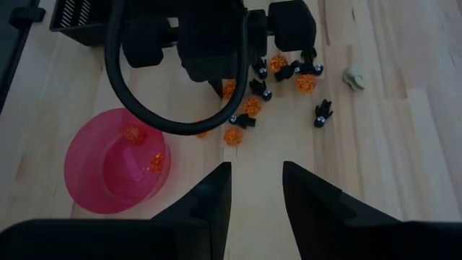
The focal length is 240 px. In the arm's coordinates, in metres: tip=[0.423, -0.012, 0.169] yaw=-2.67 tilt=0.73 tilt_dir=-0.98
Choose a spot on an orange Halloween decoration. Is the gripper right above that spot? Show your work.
Orange Halloween decoration: pixel (233, 133)
Where the gripper would land: (258, 201)
Offset right in the picture ≈ -0.028 m
Offset up in the picture ≈ 0.081 m
Picture right, in the arm's axes = (cos(yaw), sin(yaw)) = (cos(-2.67), sin(-2.67)) = (-0.891, -0.454)
Picture up, in the arm's axes = (-sin(yaw), cos(yaw)) = (0.454, -0.891)
Move = offset right * picture right + offset up * picture up = -0.028 * (-0.891, -0.454) + 0.081 * (0.454, -0.891) = (0.062, -0.059) m
Goal = tip + move = (0.423, -0.012) + (0.062, -0.059) = (0.485, -0.071) m
Distance to move = sqrt(0.062^2 + (-0.059)^2) = 0.086 m
Lined up (within 0.02 m)? 0.086 >= 0.02, so no
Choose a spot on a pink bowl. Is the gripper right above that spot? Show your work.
Pink bowl: pixel (116, 174)
Where the gripper would land: (258, 201)
Offset right in the picture ≈ -0.177 m
Offset up in the picture ≈ 0.033 m
Picture right, in the arm's axes = (cos(yaw), sin(yaw)) = (cos(-2.67), sin(-2.67)) = (-0.891, -0.454)
Picture up, in the arm's axes = (-sin(yaw), cos(yaw)) = (0.454, -0.891)
Move = offset right * picture right + offset up * picture up = -0.177 * (-0.891, -0.454) + 0.033 * (0.454, -0.891) = (0.173, 0.051) m
Goal = tip + move = (0.423, -0.012) + (0.173, 0.051) = (0.596, 0.039) m
Distance to move = sqrt(0.173^2 + 0.051^2) = 0.180 m
Lined up (within 0.02 m)? 0.180 >= 0.02, so no
